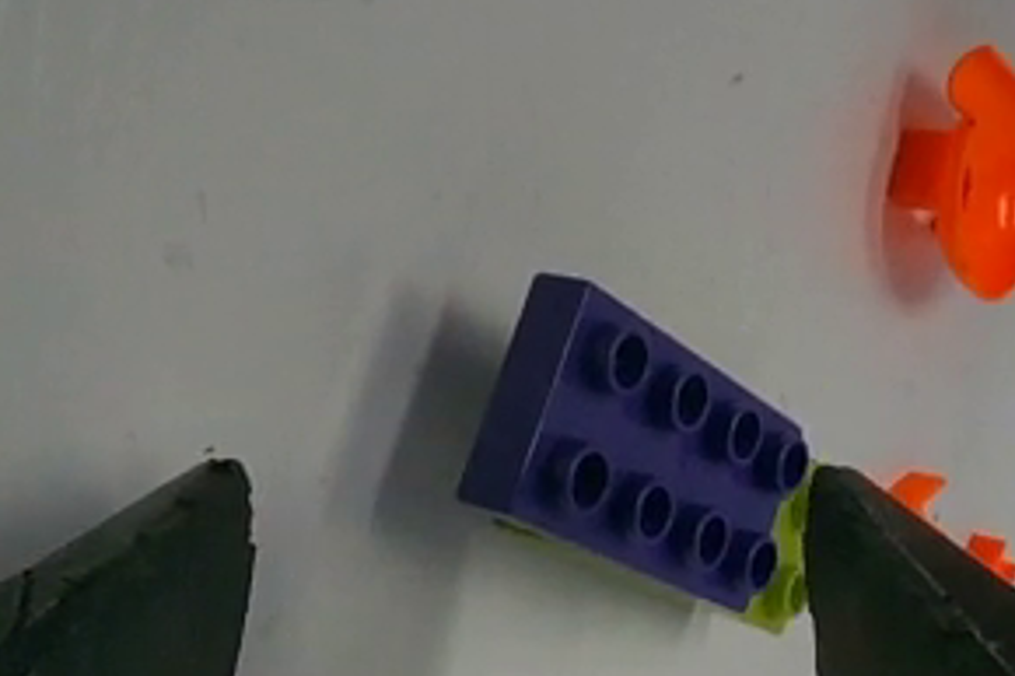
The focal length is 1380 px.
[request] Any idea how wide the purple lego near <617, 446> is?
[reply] Roughly 3.0 cm
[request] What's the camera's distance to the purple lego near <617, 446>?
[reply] Roughly 18.2 cm
